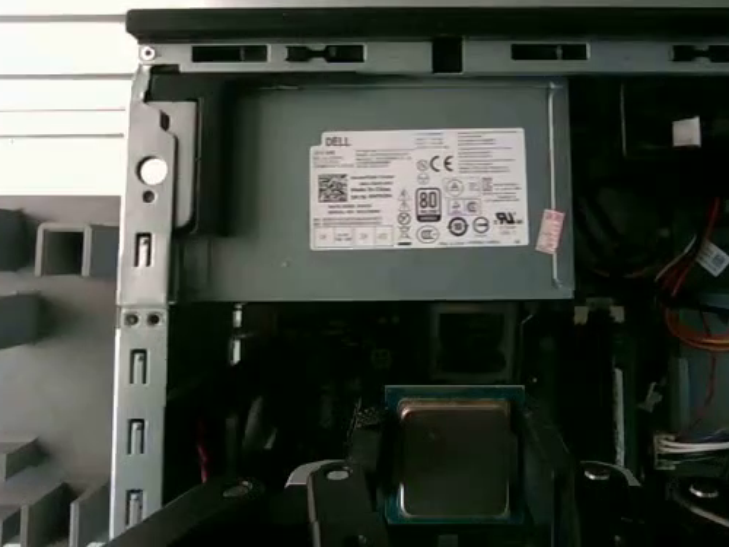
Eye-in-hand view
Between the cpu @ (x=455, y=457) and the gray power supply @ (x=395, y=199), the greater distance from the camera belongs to the gray power supply.
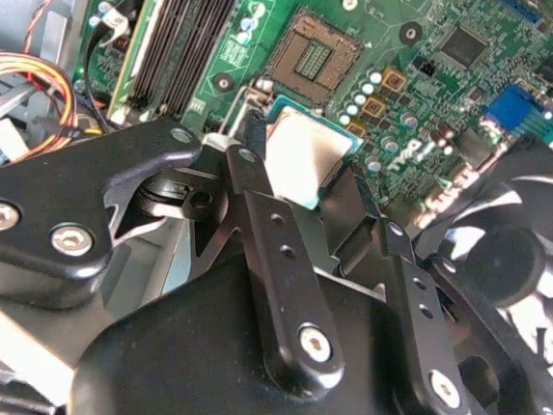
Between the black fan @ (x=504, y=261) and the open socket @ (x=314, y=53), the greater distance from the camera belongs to the open socket.
